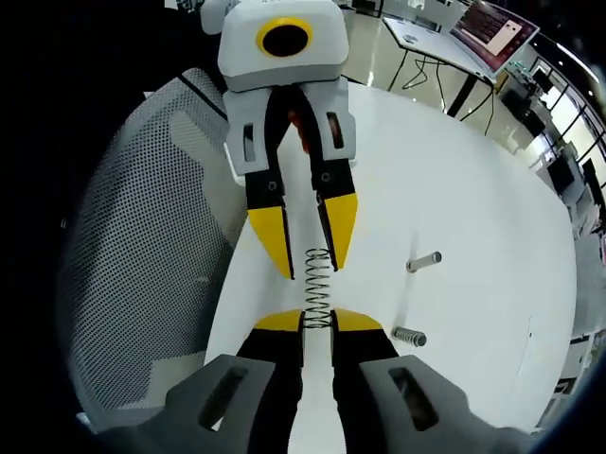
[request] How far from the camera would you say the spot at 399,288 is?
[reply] 21.7 cm
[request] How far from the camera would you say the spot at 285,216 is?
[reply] 12.0 cm
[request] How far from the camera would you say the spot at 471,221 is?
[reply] 25.3 cm
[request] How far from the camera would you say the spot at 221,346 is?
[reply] 18.6 cm
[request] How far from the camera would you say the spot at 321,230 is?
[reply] 24.3 cm
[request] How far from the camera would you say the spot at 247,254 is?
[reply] 23.0 cm
